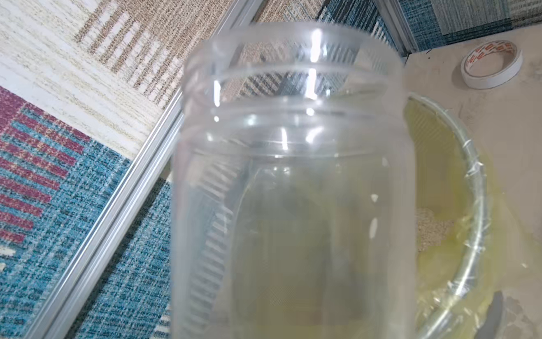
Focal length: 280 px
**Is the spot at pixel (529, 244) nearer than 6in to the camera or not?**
nope

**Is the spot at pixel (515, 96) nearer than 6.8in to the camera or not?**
nope

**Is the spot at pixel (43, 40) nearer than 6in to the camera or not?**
nope

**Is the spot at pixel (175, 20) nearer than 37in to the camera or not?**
yep

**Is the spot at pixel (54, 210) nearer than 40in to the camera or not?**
yep

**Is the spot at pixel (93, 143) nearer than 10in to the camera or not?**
nope

